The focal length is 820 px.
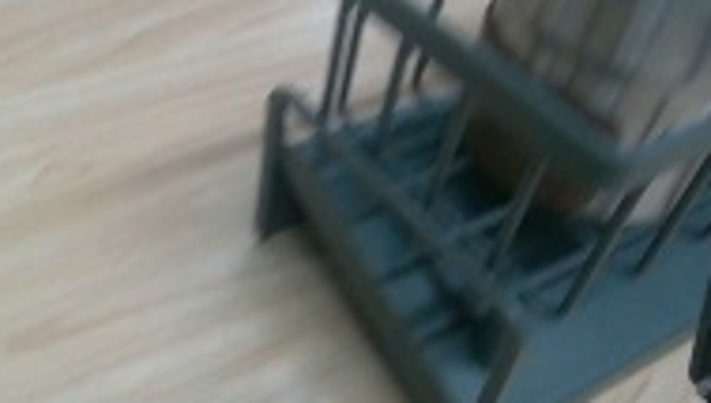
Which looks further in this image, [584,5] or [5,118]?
[5,118]

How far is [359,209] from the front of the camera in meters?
0.219

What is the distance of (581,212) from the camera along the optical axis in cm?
22.3

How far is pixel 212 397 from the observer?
0.207 metres

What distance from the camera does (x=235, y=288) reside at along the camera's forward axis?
235mm

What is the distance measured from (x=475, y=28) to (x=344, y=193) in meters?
0.172

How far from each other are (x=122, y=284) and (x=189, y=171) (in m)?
0.053

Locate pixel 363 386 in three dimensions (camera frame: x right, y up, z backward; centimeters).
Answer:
(0.1, -4.9, -22.0)

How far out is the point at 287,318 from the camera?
0.758 ft

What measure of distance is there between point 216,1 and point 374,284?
0.613ft

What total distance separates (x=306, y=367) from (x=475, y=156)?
0.073 metres

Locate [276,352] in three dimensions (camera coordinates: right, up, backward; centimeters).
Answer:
(-2.2, -4.1, -22.2)

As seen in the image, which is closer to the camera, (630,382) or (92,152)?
(630,382)

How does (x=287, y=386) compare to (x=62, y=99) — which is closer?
(x=287, y=386)

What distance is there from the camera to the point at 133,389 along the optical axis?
20.4 cm

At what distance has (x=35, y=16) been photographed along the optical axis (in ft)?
1.039

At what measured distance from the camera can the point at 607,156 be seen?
0.470 feet
